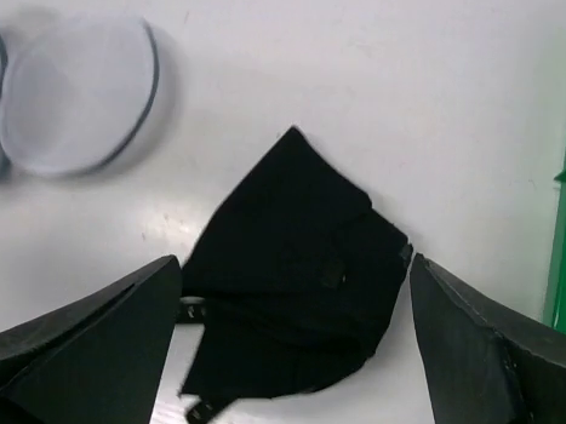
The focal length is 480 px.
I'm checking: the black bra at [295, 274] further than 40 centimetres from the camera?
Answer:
No.
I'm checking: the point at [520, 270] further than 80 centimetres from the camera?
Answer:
No.
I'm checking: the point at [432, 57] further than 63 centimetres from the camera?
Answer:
No.
